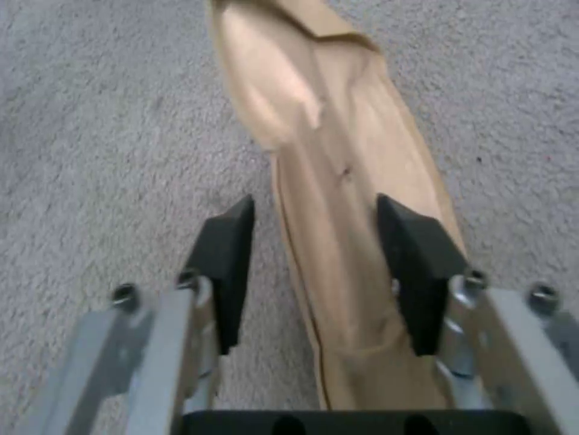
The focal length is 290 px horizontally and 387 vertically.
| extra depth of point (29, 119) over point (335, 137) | 4.8 centimetres. |
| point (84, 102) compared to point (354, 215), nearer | Point (354, 215). |
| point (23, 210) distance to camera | 17.2 centimetres. |
